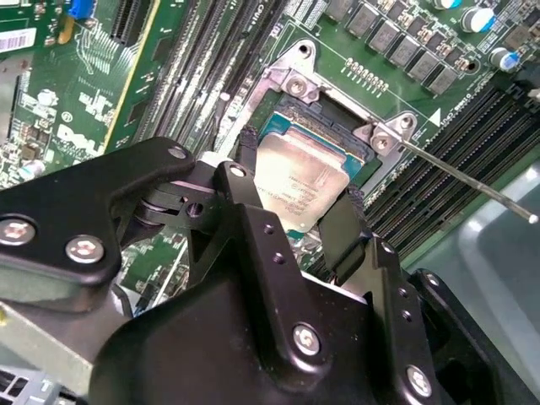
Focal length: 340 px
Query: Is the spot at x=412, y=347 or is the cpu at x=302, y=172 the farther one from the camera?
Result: The cpu at x=302, y=172.
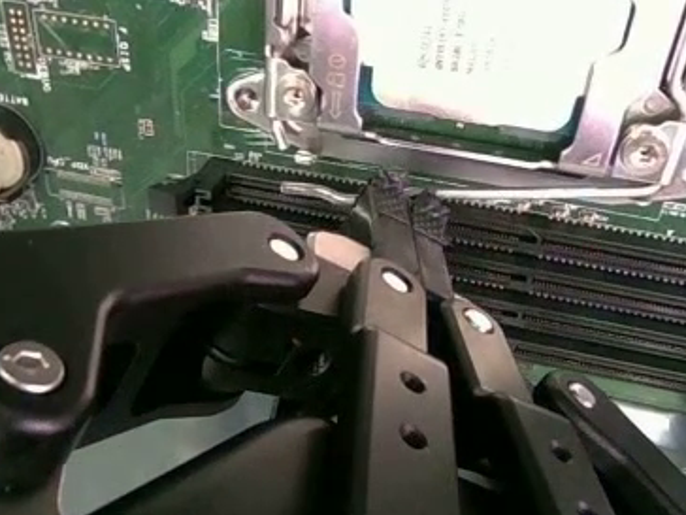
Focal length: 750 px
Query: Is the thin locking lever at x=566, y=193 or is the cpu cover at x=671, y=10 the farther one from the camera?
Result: The thin locking lever.
